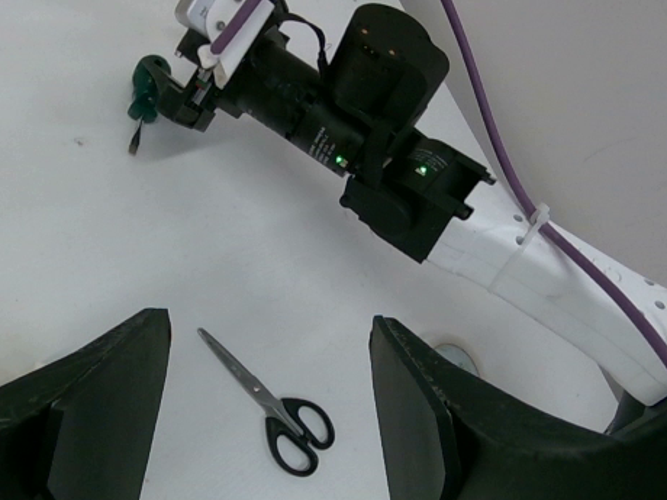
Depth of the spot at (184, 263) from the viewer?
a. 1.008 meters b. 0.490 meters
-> b
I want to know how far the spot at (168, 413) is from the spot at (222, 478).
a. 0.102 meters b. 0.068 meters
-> b
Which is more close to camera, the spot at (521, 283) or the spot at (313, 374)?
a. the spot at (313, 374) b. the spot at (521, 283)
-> b
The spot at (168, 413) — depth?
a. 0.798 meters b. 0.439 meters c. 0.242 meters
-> b
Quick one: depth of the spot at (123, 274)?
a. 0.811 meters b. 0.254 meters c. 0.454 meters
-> c
